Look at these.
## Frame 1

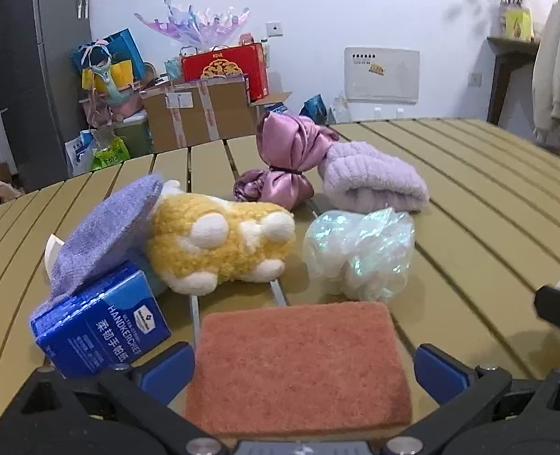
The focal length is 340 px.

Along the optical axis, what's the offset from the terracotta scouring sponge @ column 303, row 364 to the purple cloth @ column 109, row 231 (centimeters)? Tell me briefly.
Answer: Just about 2.9 cm.
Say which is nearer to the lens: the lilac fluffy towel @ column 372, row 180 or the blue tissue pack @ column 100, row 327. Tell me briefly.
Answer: It's the blue tissue pack.
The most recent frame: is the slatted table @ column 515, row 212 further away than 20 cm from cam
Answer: Yep
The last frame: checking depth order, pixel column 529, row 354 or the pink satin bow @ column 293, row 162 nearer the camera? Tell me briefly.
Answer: Pixel column 529, row 354 is nearer the lens.
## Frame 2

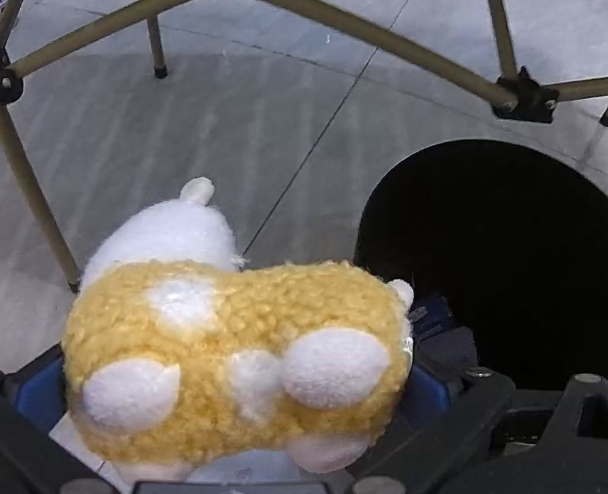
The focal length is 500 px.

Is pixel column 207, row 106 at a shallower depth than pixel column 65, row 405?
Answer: Nope
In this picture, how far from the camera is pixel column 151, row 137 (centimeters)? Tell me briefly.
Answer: The depth is 71.2 cm.
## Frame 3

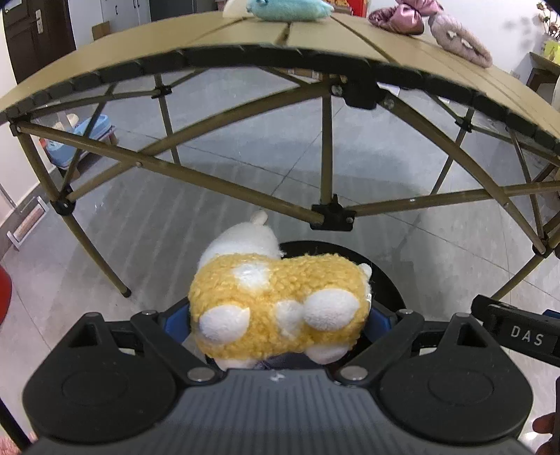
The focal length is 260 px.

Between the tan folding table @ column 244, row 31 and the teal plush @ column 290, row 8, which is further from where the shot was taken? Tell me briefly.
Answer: That's the teal plush.
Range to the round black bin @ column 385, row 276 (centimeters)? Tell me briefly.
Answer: It's 27.7 cm away.
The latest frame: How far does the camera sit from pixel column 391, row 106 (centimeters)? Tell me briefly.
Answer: Maybe 16.5 cm.
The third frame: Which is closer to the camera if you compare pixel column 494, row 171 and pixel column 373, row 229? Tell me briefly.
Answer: The nearer one is pixel column 373, row 229.
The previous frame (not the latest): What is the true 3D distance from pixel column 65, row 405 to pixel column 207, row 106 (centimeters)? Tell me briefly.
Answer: They're about 70.5 cm apart.
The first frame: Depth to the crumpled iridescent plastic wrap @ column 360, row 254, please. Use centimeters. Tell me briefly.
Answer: About 18.8 cm.
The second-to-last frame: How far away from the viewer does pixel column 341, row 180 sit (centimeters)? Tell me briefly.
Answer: Roughly 68.2 cm from the viewpoint.
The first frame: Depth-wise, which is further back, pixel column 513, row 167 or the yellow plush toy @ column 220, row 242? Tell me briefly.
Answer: That would be pixel column 513, row 167.
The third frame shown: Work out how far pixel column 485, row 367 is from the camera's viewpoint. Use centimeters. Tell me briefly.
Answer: 4.9 cm, roughly.
